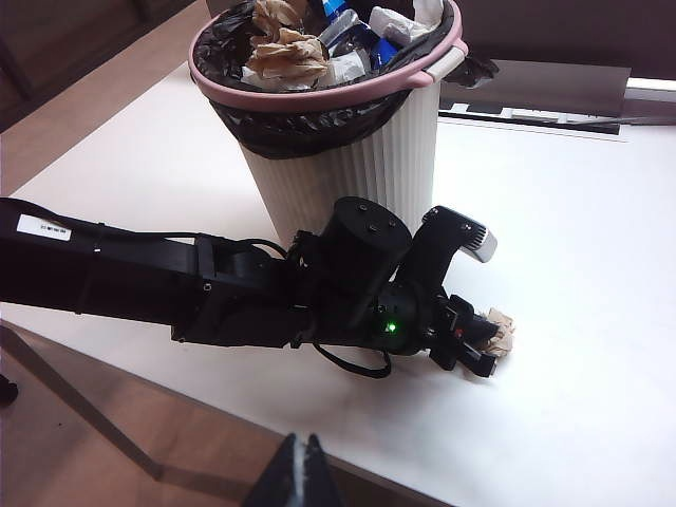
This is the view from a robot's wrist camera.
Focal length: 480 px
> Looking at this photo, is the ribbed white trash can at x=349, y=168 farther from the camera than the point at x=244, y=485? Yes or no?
no
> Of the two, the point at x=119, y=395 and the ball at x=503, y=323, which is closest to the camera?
ball at x=503, y=323
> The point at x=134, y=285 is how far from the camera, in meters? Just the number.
0.286
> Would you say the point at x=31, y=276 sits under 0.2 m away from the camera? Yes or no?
no
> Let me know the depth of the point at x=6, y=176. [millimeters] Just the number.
2359
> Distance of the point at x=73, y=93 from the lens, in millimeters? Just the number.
2918
